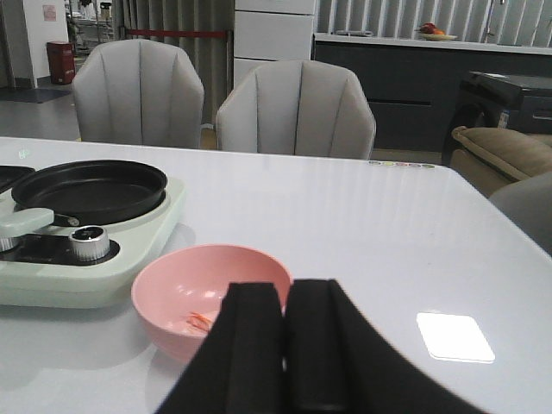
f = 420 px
Q1. What depth would a depth sensor at the camera report for pixel x=474, y=264 (cm)?
A1. Approximately 53.0 centimeters

Q2. Find the distance between pixel x=226, y=323 and the camera. Report lengths in cm.
A2. Approximately 9.4 centimeters

Q3. What depth would a depth sensor at the camera report for pixel x=386, y=256 (cm)?
A3. Approximately 53.3 centimeters

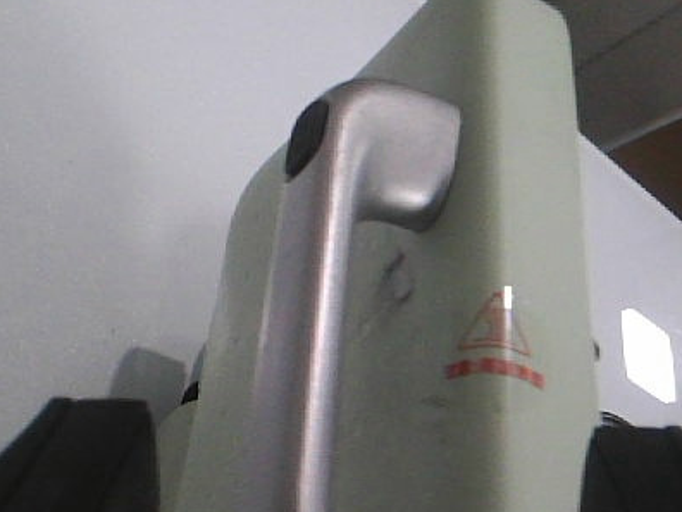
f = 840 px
Q4. What depth would a depth sensor at the camera report for pixel x=136, y=473 (cm)?
A4. Approximately 9.9 centimeters

Q5. Find the distance between pixel x=496, y=326 and the camera. Report lengths in cm.
A5. Approximately 18.4 centimeters

Q6. What depth would a depth sensor at the camera report for pixel x=136, y=24 (cm)?
A6. Approximately 47.4 centimeters

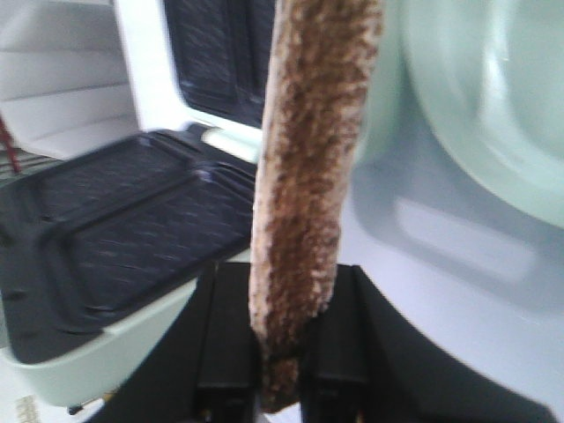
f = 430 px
Q7. What depth would a depth sensor at the camera report for pixel x=183, y=359 (cm)?
A7. Approximately 7.7 centimeters

Q8. Find the distance between pixel x=278, y=166 and the camera. Report lengths in cm.
A8. Approximately 8.1 centimeters

Q9. What depth would a depth sensor at the camera report for pixel x=526, y=300 (cm)?
A9. Approximately 24.2 centimeters

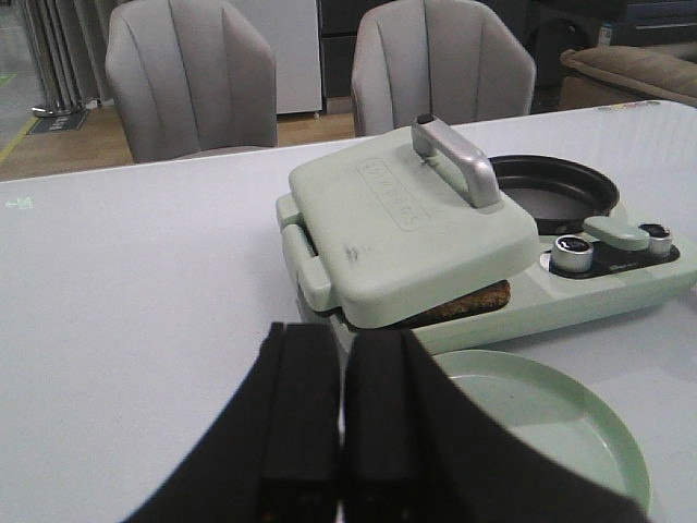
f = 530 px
Q10. What depth would a depth sensor at the camera report for pixel x=431, y=316 (cm)?
A10. Approximately 42.0 centimeters

Q11. Find the distance between pixel x=637, y=294 and the camera. Report lengths in cm.
A11. Approximately 46.4 centimeters

Q12. What depth would a depth sensor at the camera report for pixel x=548, y=227 (cm)?
A12. Approximately 51.7 centimeters

